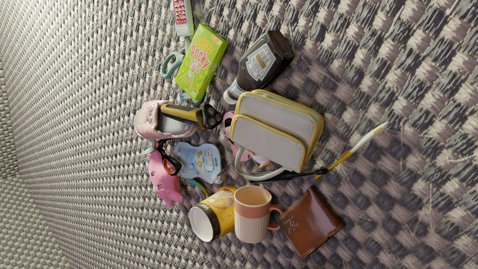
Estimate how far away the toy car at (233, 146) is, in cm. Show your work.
Edge pixels: (225, 112), (244, 161)
Physical size parallel to the image plane: about 12.1 cm
Size in the image = sqrt((244 - 225)^2 + (161 - 112)^2) = 53 px
Focal length: about 340 px
Depth = focal length * physical size / size in the image = 340 * 12.1 / 53 = 77.6 cm
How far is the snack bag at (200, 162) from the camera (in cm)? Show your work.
Edge pixels: (173, 157), (221, 157)
Physical size parallel to the image plane: about 12.8 cm
Size in the image = 221 - 173 = 48 px
Depth = focal length * physical size / size in the image = 340 * 12.8 / 48 = 90.7 cm
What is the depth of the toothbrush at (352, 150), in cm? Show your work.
Edge pixels: (314, 178), (389, 121)
Physical size parallel to the image plane: about 16.6 cm
Size in the image = sqrt((389 - 314)^2 + (178 - 121)^2) = 94 px
Depth = focal length * physical size / size in the image = 340 * 16.6 / 94 = 60.0 cm
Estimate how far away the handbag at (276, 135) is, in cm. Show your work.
Edge pixels: (229, 131), (322, 131)
Physical size parallel to the image plane: about 17.7 cm
Size in the image = 322 - 229 = 93 px
Depth = focal length * physical size / size in the image = 340 * 17.7 / 93 = 64.7 cm
